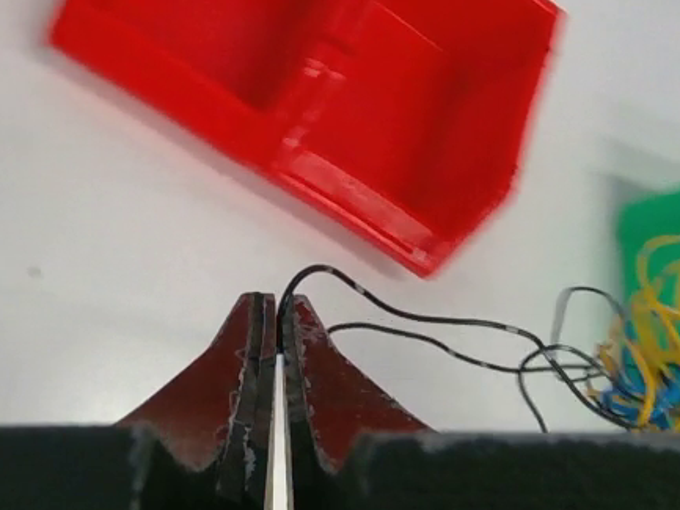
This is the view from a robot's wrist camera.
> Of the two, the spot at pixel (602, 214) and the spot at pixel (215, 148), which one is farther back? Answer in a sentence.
Measured from the camera, the farther of the spot at pixel (602, 214) and the spot at pixel (215, 148) is the spot at pixel (602, 214).
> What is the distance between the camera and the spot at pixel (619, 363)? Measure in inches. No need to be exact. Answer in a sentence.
The depth at the spot at pixel (619, 363) is 19 inches.
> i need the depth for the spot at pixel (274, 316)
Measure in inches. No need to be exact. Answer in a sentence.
The depth at the spot at pixel (274, 316) is 5 inches.
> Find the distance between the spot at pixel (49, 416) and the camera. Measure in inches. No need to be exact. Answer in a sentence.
Seen from the camera, the spot at pixel (49, 416) lies at a depth of 12 inches.
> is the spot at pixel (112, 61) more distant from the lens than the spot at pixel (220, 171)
No.
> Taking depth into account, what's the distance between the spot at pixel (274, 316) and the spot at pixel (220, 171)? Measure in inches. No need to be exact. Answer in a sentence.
The distance separating the spot at pixel (274, 316) and the spot at pixel (220, 171) is roughly 10 inches.
